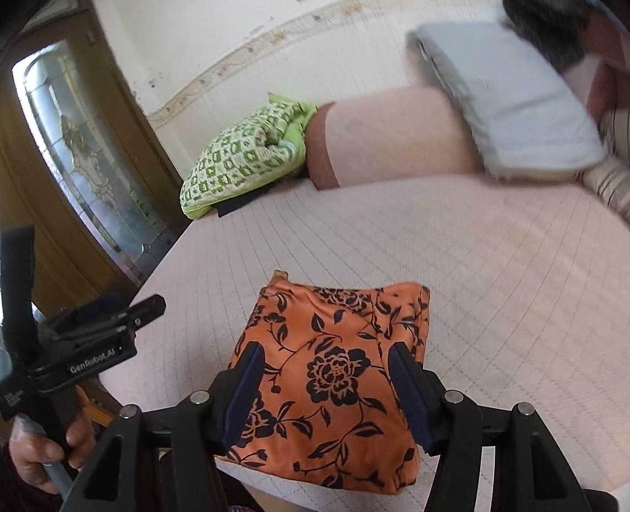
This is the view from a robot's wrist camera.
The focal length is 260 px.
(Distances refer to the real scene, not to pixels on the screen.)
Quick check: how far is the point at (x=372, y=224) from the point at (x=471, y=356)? About 13.3 in apart.
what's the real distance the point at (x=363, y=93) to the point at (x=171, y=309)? Approximately 36.8 in.
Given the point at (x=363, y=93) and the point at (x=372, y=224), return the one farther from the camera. The point at (x=363, y=93) is deeper.
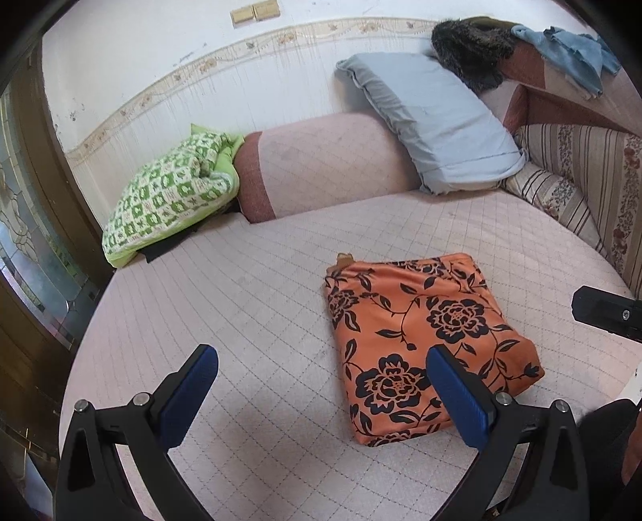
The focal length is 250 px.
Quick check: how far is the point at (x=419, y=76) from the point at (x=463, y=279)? About 25.2 in apart.
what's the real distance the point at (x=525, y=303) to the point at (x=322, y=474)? Approximately 15.3 in.
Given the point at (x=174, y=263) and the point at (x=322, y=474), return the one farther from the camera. The point at (x=174, y=263) is deeper.
